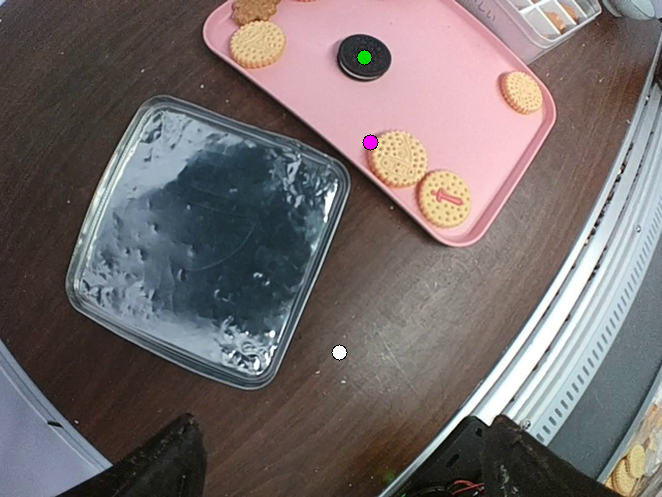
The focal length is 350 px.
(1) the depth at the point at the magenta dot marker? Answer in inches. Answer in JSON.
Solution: {"result_in": 10.6}
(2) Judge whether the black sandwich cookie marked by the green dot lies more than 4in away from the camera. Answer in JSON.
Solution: {"result": true}
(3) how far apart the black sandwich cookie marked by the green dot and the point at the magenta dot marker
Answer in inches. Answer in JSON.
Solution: {"result_in": 3.1}
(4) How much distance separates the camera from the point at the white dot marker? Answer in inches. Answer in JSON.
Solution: {"result_in": 10.3}
